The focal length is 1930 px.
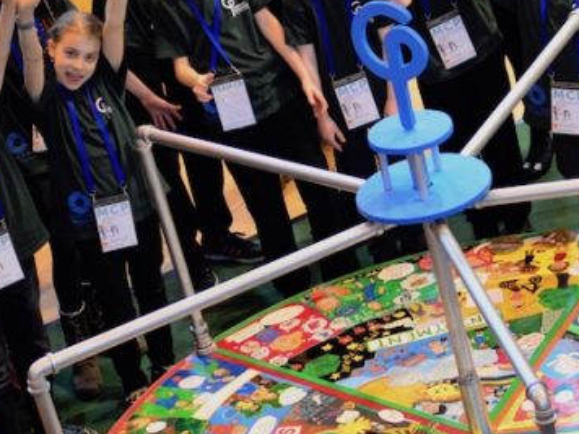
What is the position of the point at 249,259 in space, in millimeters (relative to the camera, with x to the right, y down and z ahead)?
(-154, 163, 7439)

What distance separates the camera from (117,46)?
6.33 meters

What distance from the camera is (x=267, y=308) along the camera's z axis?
22.0ft

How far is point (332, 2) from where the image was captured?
21.3 feet

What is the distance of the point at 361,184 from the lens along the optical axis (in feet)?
16.5

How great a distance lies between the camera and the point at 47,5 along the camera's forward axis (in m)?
6.81

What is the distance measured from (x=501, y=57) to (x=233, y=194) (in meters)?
1.86

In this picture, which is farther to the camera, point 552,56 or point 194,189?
point 194,189

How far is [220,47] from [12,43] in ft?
2.41

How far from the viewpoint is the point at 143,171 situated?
638 centimetres

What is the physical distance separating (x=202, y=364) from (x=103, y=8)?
1753 millimetres

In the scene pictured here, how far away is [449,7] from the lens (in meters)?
6.59

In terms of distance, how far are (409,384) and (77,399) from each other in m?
1.56

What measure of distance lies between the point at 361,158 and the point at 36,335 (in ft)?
4.23

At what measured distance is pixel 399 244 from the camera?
22.9ft

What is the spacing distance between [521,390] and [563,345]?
192 mm

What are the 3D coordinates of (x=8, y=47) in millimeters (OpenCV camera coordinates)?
(-894, -539, 6174)

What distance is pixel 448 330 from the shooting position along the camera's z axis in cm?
546

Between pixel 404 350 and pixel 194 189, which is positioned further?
pixel 194 189

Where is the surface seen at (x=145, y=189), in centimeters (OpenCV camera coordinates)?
(-48, -9, 638)
